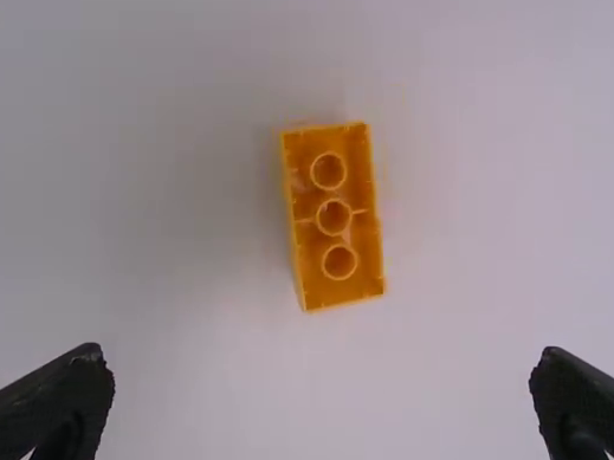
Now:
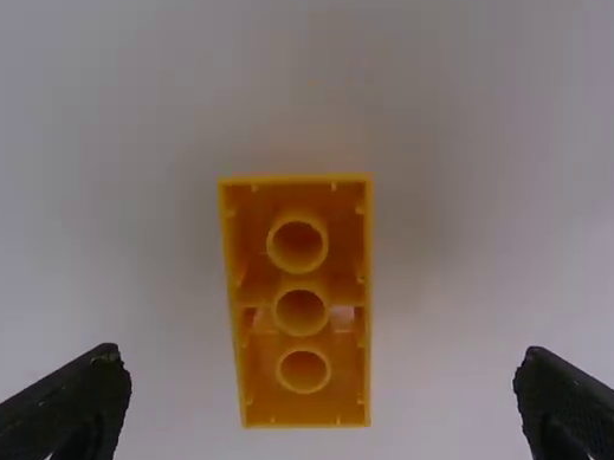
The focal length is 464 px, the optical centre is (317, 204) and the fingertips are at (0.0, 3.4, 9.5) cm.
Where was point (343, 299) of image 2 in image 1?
[360, 206]
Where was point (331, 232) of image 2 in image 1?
[348, 159]
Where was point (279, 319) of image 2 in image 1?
[321, 225]
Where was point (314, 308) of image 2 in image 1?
[343, 214]
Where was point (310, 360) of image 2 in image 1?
[343, 254]
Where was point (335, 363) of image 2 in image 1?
[360, 253]
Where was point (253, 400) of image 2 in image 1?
[308, 290]
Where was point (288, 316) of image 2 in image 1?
[326, 222]
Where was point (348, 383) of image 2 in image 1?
[369, 266]
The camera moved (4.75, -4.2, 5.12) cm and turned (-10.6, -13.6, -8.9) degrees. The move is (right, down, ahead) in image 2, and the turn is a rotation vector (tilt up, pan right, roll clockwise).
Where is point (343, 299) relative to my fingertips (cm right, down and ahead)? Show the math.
In image 1: (360, 206)
Lens distortion: small
Corrected for the turn = (360, 206) rotated by (10.6, 13.6, 8.9) degrees = (483, 133)
Shift in y = 133 - 299 = -166 px
Pixels from centre = 133 - 204 = -71 px
Depth = (focal length × move down - pixels from centre × move ahead) / shift = (464 × (-4.2) - (-71) × 5.12) / (-166) = (-1948.8 - (-363.52)) / (-166) = -1585.28 / (-166) = 9.5 cm
Right of the camera = (x - centre x) × depth / focal length = (343 - 317) × 9.5 / 464 = 0.5 cm
Down from the camera = (y - centre y) × depth / focal length = (299 - 204) × 9.5 / 464 = 1.9 cm
From the fingertips = (right, down, depth) - fingertips = (0.5, 1.9, 9.5) - (0.0, 3.4, 9.5) = (0.5, -1.5, 0.0) cm
Between the fingers? maybe
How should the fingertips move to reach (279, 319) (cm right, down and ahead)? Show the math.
In image 1: (321, 225)
Lens distortion: small
Corrected for the turn = (321, 225) rotated by (10.6, 13.6, 8.9) degrees = (437, 147)
Shift in y = 147 - 319 = -172 px
Pixels from centre = 147 - 204 = -57 px
Depth = (focal length × move down - pixels from centre × move ahead) / shift = (464 × (-4.2) - (-57) × 5.12) / (-172) = (-1948.8 - (-291.84)) / (-172) = -1656.96 / (-172) = 9.6 cm
Right of the camera = (x - centre x) × depth / focal length = (279 - 317) × 9.6 / 464 = -0.8 cm
Down from the camera = (y - centre y) × depth / focal length = (319 - 204) × 9.6 / 464 = 2.4 cm
From the fingertips = (right, down, depth) - fingertips = (-0.8, 2.4, 9.6) - (0.0, 3.4, 9.5) = (-0.8, -1.0, 0.1) cm
Between the fingers? maybe
